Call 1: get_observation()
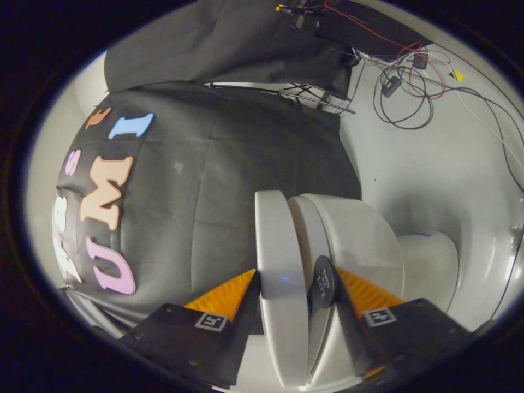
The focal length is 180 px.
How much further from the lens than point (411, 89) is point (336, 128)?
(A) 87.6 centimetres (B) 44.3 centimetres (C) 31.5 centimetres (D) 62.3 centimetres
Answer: D
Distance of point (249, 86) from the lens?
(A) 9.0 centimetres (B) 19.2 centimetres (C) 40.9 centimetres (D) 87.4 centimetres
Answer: D
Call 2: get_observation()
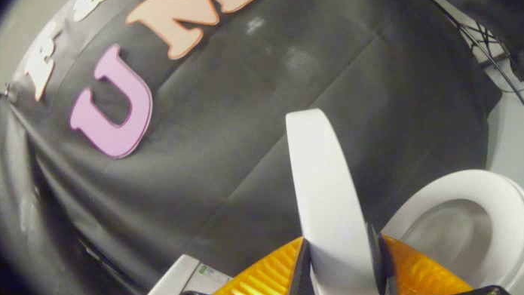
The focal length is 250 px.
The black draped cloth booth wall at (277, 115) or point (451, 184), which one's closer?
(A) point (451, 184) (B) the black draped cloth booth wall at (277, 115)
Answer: A
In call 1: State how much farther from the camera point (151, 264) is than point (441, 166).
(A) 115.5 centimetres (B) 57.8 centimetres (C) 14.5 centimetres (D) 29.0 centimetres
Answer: D
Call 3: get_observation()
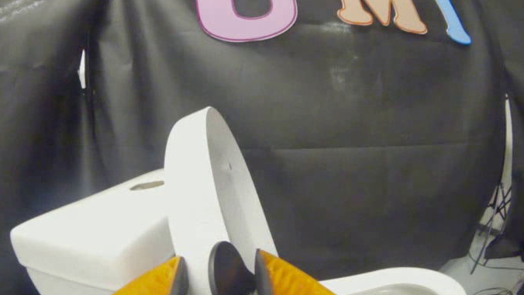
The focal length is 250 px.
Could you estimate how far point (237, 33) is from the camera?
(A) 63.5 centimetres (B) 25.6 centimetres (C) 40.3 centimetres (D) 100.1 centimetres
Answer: A
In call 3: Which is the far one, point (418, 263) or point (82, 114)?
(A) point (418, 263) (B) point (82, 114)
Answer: A
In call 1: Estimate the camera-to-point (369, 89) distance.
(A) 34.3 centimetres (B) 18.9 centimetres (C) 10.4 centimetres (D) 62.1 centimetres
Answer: D
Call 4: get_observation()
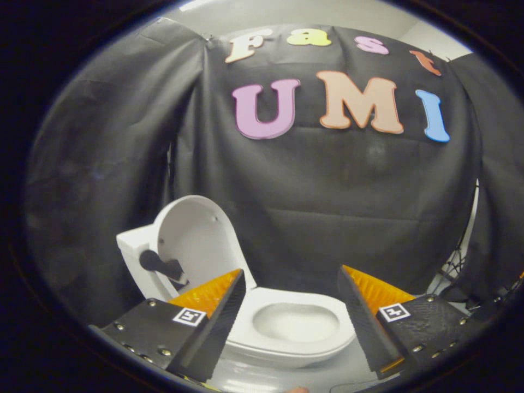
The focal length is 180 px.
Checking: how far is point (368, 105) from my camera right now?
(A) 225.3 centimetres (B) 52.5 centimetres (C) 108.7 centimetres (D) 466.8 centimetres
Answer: B
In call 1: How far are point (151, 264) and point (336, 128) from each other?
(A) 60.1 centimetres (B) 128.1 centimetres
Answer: B
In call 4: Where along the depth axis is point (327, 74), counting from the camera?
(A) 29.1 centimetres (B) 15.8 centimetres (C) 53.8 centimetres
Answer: C
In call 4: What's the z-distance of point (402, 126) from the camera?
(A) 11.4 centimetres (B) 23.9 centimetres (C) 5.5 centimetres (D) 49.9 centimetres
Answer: D
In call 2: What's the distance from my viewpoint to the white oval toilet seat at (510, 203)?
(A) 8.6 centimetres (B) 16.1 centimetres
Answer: B
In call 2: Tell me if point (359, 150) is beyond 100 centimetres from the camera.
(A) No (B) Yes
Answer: A
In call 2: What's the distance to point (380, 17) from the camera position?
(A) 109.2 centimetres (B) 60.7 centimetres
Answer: B
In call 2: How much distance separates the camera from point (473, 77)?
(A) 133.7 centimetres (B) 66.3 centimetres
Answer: B
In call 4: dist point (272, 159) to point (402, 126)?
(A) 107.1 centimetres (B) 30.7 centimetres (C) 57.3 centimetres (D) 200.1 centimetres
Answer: C
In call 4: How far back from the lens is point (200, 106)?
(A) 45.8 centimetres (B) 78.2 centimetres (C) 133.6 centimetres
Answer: B
